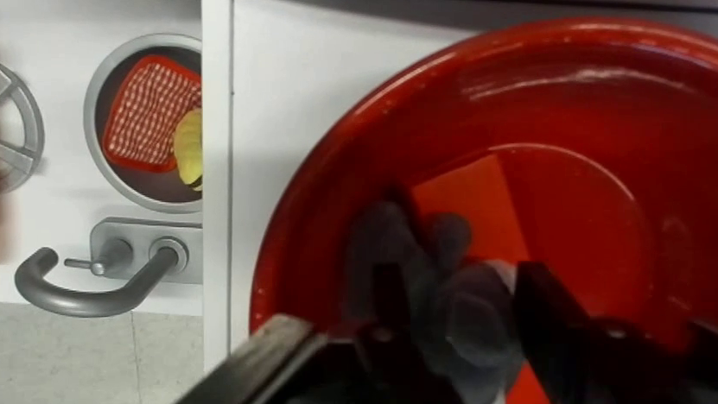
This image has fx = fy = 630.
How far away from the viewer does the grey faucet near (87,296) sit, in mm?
The camera is 465mm from the grey faucet near (87,296).
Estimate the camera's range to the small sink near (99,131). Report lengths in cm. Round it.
It's about 58cm away.
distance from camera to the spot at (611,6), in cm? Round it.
It's 20cm away.
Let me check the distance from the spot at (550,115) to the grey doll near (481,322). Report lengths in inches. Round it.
I get 3in.
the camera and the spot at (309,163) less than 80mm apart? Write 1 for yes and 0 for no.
0
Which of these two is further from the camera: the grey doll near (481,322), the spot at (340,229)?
Looks like the spot at (340,229).
